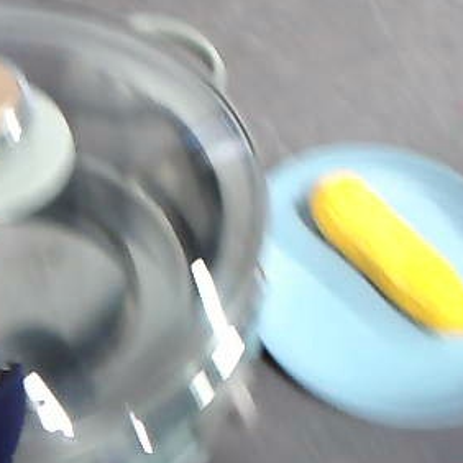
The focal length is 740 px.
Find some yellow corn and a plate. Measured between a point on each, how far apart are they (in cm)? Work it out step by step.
Yellow corn: pixel (417, 279), depth ≈ 46.0 cm
Plate: pixel (304, 304), depth ≈ 46.2 cm
Difference in the image plane ≈ 7.2 cm
Depth difference = 46.2 − 46.0 = 0.2 cm
Straight-line distance = √(difference in the image plane² + depth difference²) = √(7.2² + 0.2²) = 7.2 cm
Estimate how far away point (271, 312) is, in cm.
45.3
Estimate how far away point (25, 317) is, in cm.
39.7
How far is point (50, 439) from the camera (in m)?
0.241
